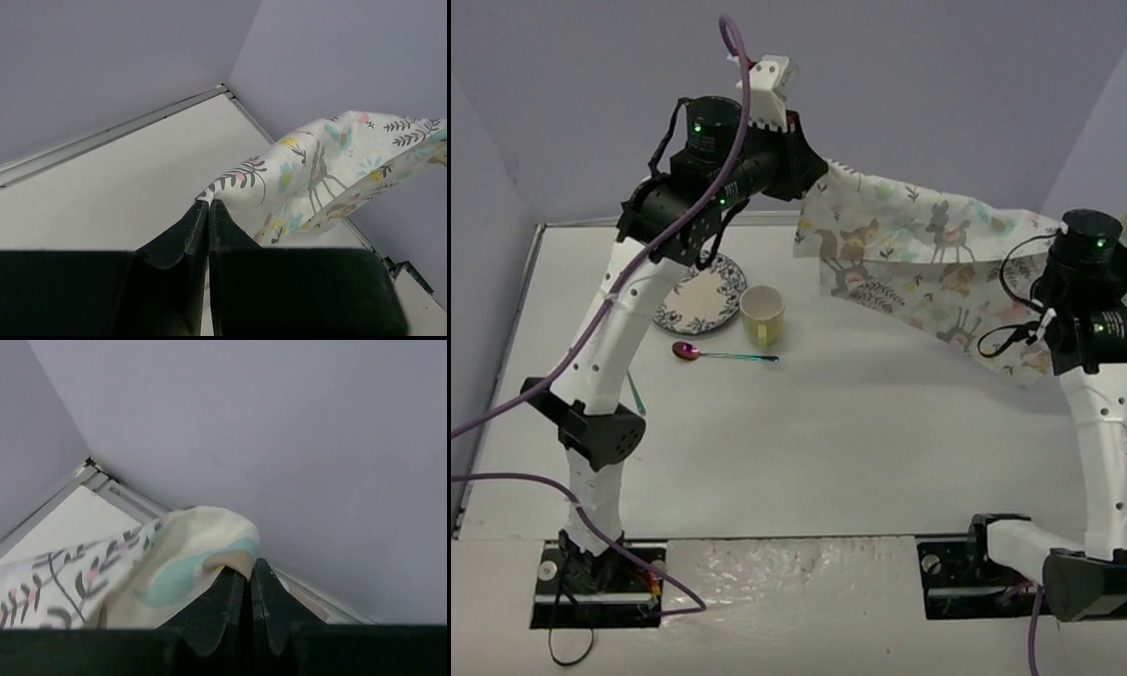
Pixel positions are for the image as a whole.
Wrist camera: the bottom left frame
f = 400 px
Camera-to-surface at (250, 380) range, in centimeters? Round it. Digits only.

33

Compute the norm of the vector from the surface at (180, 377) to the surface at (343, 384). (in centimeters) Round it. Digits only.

18

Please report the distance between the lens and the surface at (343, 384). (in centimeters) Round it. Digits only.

28

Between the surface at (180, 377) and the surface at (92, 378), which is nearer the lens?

surface at (180, 377)

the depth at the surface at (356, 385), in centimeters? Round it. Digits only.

27

